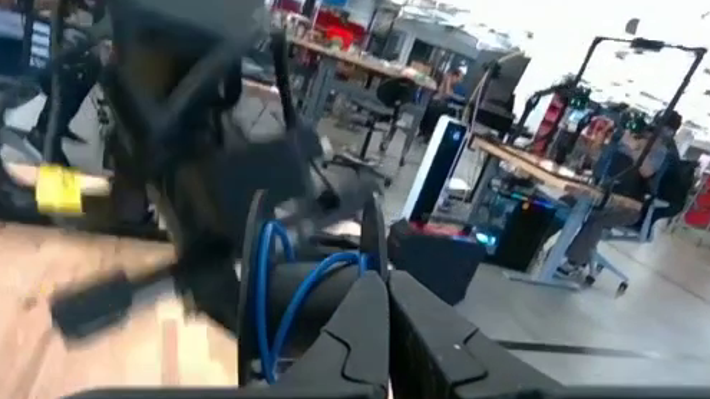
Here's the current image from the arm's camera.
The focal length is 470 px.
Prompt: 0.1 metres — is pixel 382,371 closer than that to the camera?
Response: Yes

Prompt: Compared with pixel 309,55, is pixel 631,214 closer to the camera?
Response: Yes

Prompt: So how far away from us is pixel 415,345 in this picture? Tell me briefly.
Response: In this image, the depth of pixel 415,345 is roughly 0.07 metres.

